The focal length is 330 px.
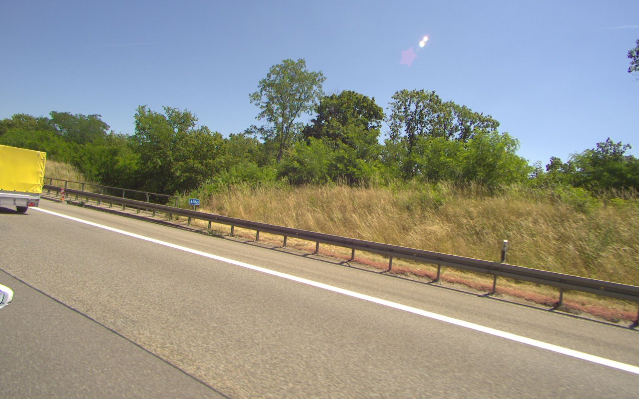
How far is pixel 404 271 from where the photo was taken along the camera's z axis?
9.22 m

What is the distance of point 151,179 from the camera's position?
35.1 meters

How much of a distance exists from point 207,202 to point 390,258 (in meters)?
12.4

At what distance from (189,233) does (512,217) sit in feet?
39.0

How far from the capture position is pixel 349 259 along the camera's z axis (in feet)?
34.5

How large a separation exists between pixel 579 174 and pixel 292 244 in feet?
68.8

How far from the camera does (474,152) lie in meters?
16.4

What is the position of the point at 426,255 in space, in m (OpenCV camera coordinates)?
(2.86, 1.23, 8.87)

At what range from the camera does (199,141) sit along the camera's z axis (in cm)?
3780

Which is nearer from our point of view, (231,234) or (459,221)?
(459,221)

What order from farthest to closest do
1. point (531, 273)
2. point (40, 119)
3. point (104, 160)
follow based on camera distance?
point (40, 119), point (104, 160), point (531, 273)

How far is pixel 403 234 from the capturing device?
39.3ft

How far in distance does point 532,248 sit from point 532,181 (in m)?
11.7

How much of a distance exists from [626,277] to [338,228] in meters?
8.55

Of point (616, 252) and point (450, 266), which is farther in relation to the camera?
point (616, 252)

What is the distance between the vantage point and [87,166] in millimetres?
34361

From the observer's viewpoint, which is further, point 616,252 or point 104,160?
point 104,160

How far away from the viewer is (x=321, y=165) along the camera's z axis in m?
18.3

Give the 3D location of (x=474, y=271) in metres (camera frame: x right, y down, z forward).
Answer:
(3.83, 1.53, 8.22)

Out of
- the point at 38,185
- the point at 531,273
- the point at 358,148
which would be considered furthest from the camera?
the point at 358,148

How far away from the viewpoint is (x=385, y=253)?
30.9 feet

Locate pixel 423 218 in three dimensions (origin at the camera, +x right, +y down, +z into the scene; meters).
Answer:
(3.98, 0.38, 12.75)

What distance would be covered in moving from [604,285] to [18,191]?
16252 mm
